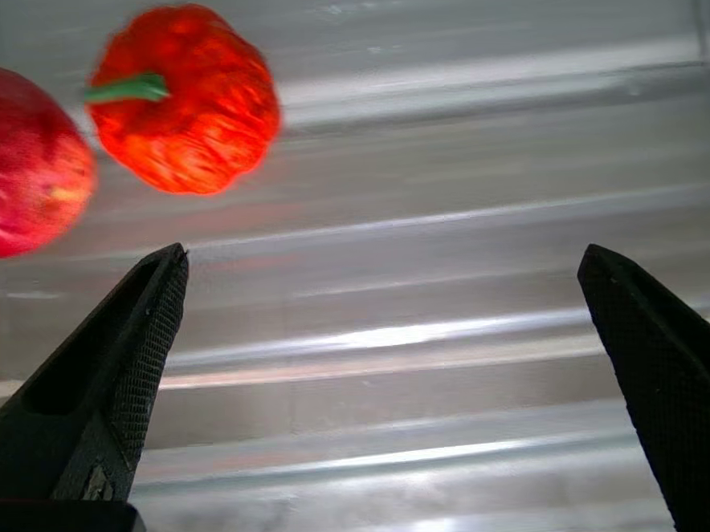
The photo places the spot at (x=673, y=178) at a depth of 26.1 centimeters.
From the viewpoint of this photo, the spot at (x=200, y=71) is 20.8 centimeters away.
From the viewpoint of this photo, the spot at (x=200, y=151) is 21.2 centimeters away.
